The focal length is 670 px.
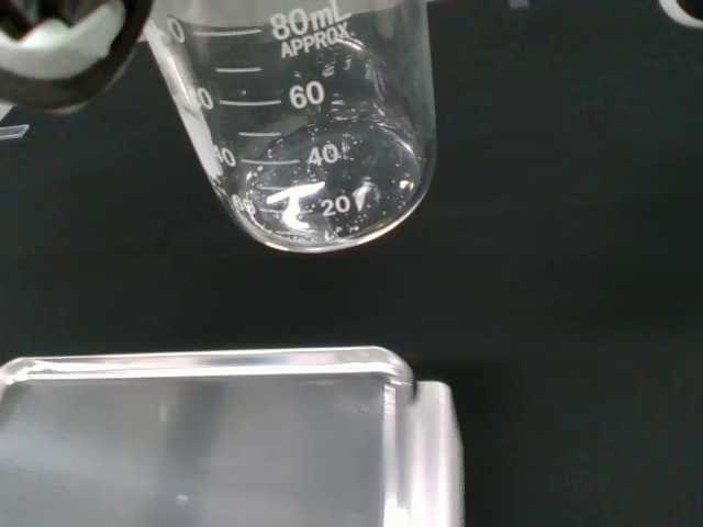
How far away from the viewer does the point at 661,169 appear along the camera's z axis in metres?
0.430

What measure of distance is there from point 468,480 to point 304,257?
183 mm

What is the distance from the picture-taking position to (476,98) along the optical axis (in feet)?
1.737

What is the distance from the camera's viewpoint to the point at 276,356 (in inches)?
10.90

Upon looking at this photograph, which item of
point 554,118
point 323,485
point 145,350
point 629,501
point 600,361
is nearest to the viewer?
point 323,485

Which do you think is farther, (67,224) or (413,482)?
(67,224)

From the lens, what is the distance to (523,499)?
0.294m

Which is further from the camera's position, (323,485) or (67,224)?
(67,224)

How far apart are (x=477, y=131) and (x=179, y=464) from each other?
0.338 metres

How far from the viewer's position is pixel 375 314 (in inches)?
15.17

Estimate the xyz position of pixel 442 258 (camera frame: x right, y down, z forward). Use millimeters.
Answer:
(53, -4, 408)

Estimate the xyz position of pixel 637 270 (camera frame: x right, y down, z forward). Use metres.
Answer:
(0.157, 0.003, 0.375)

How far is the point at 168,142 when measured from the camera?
0.566 metres

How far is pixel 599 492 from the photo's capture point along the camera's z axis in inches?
11.44

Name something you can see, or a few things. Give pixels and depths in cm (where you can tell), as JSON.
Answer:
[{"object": "beaker", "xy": [314, 132]}, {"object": "pan", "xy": [198, 439], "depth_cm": 25.9}]

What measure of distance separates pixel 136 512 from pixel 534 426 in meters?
0.179

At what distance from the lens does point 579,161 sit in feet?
1.477

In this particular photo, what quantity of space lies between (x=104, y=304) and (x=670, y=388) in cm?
33.2
